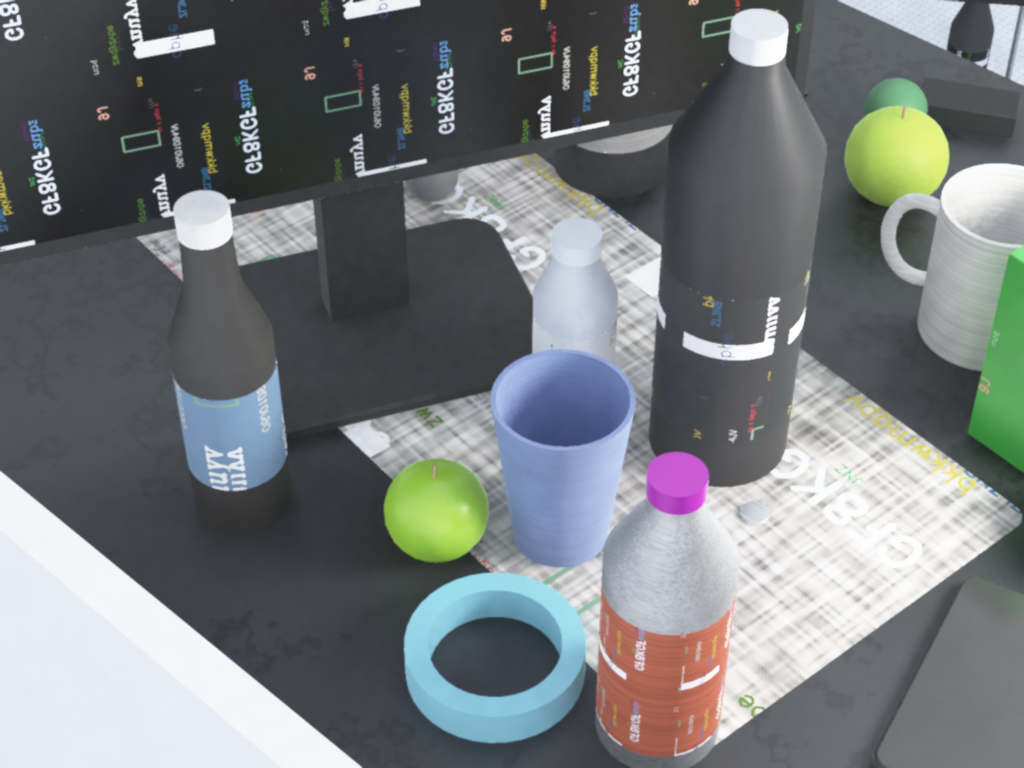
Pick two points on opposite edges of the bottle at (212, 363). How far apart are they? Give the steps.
Real size ≈ 5.9 cm
Edges: (172, 371), (275, 353)
Size in pixels = √((275 - 172)² + (371 - 353)²) = 105 px
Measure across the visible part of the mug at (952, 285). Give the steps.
Real size ≈ 12.3 cm
Edges: (952, 177), (952, 362)
Size in pixels = 362 - 177 = 185 px
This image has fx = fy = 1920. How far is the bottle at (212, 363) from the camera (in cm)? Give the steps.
Depth = focal length × real size / size in pixels = 1920 × 5.9 / 105 = 107.9 cm
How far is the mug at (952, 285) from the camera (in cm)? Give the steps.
Depth = focal length × real size / size in pixels = 1920 × 12.3 / 185 = 127.7 cm
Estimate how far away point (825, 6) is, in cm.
159.1
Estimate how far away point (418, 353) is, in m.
1.274
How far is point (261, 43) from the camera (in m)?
1.120
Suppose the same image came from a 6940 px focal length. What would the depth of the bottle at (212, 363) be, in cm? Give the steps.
Depth = focal length × real size / size in pixels = 6940 × 5.9 / 105 = 390.0 cm
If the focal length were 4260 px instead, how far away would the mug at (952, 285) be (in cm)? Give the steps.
Depth = focal length × real size / size in pixels = 4260 × 12.3 / 185 = 283.2 cm
